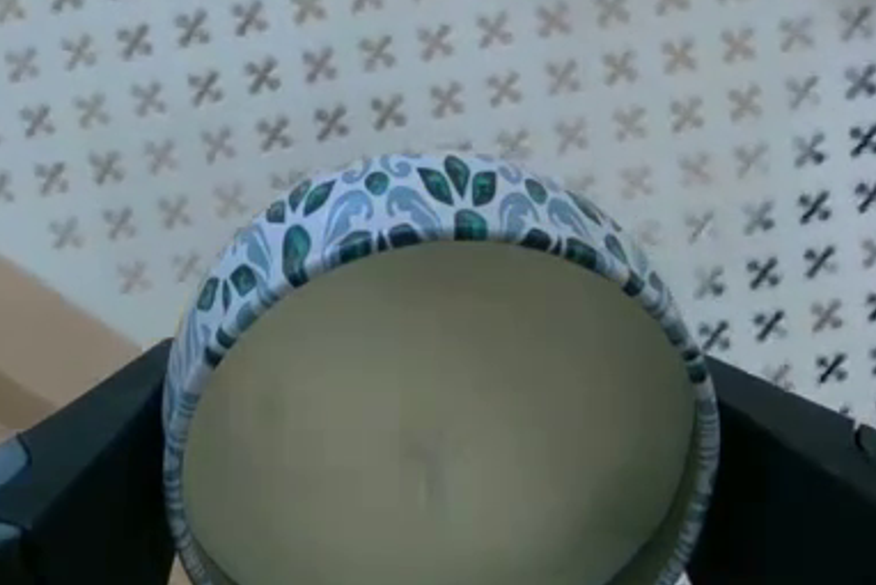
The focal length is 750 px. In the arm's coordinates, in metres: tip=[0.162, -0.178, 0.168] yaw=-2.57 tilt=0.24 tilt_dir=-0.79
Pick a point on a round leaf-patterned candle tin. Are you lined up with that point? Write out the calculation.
Round leaf-patterned candle tin: pixel (439, 416)
Spot straight below the gripper: (430, 379)
Gap right in the picture ≈ 0.000 m
Gap up in the picture ≈ 0.004 m
Picture right, in the arm's axes = (cos(yaw), sin(yaw)) = (cos(-2.57), sin(-2.57)) = (-0.841, -0.541)
Picture up, in the arm's axes = (-sin(yaw), cos(yaw)) = (0.541, -0.841)
Move = gap right × picture right + gap up × picture up = 0.000 × (-0.841, -0.541) + 0.004 × (0.541, -0.841) = (0.002, -0.003) m
Goal = tip + move = (0.162, -0.178) + (0.002, -0.003) = (0.164, -0.181) m
Length of the move = √(0.002² + (-0.003)²) = 0.004 m
Lined up (within 0.02 m)? 0.004 < 0.02, so yes
